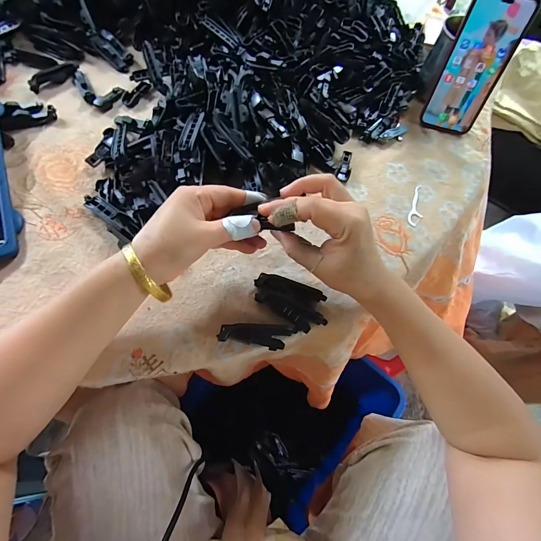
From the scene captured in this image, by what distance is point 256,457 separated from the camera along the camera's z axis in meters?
0.848

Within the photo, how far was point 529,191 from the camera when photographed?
1328 mm

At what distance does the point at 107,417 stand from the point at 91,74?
486mm

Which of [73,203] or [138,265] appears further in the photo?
[73,203]

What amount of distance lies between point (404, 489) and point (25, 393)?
1.164 feet

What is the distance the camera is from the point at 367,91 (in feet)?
1.461

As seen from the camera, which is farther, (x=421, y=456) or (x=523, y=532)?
(x=421, y=456)

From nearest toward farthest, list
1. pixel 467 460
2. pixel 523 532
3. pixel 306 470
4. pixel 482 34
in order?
pixel 523 532
pixel 467 460
pixel 482 34
pixel 306 470

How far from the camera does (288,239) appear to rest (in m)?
0.271

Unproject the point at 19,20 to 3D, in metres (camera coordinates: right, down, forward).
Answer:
(-0.388, -0.387, 0.472)

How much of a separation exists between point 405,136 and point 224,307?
0.374 meters

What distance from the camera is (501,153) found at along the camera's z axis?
1.297 metres

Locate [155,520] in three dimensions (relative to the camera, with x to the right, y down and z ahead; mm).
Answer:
(-113, 245, 299)

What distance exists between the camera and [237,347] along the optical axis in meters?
0.298

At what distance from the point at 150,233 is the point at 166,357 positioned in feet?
0.401

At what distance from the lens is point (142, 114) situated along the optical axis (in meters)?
0.440

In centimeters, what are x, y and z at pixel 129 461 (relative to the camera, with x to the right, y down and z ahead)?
(-13.4, 18.2, 29.1)

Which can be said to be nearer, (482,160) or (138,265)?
(138,265)

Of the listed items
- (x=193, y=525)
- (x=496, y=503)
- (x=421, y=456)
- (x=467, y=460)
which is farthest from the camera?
(x=193, y=525)

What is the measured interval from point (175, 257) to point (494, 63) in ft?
1.604

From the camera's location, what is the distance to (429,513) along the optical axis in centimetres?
28.9

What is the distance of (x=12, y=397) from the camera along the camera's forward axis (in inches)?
8.68

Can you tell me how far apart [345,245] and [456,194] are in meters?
0.266
